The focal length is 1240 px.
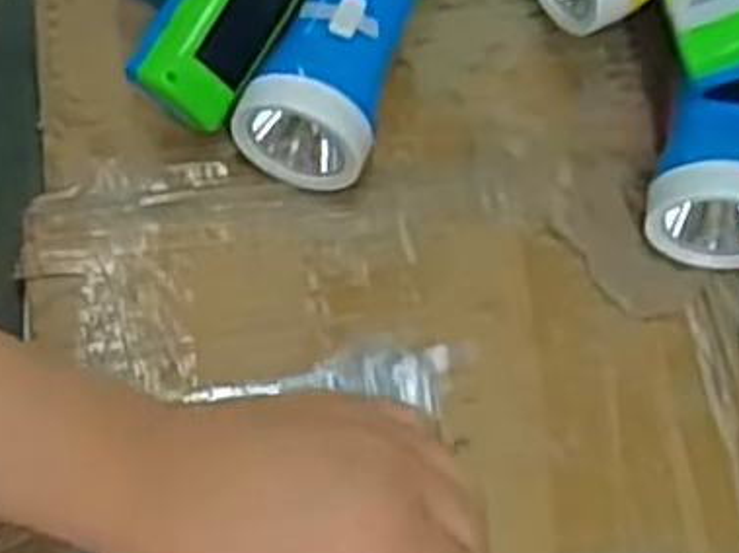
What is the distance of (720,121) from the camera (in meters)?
0.500

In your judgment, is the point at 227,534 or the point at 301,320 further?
the point at 301,320

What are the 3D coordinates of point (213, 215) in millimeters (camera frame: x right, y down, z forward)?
(-63, -25, 497)

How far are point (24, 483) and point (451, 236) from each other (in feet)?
0.723

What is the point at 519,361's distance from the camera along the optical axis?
49.1cm

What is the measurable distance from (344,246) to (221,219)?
50mm

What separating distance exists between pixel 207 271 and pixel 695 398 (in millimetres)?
194

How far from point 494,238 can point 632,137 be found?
3.10 inches

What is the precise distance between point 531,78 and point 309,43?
0.104 metres

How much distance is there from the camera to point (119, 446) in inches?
13.74

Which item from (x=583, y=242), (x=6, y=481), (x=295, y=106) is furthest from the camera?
(x=583, y=242)

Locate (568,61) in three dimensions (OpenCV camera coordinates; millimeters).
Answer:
(84, -92, 543)

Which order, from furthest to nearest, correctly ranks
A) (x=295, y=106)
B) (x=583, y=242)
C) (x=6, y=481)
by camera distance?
1. (x=583, y=242)
2. (x=295, y=106)
3. (x=6, y=481)

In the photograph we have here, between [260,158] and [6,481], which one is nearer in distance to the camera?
[6,481]

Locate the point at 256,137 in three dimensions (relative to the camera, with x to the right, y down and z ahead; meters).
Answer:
(-0.044, -0.054, 0.483)

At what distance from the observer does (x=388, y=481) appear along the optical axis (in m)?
0.368

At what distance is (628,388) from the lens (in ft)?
1.620

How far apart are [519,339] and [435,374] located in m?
0.038

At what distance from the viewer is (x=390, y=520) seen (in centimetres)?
36.6

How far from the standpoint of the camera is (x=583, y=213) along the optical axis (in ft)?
1.699

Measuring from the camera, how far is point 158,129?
504 mm

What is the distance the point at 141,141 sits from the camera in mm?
506
